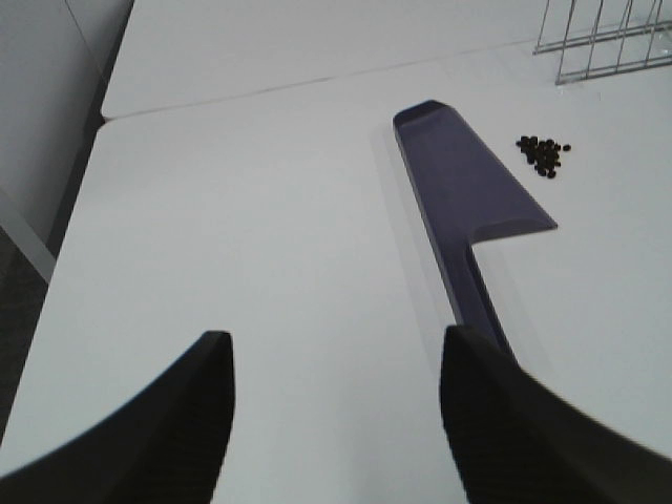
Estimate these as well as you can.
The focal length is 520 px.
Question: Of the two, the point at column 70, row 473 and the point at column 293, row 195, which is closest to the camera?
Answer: point at column 70, row 473

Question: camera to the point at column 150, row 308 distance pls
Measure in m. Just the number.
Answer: 0.475

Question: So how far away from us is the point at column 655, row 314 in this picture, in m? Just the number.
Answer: 0.413

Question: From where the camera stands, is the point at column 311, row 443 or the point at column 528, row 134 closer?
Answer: point at column 311, row 443

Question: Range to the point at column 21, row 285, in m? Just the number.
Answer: 1.439

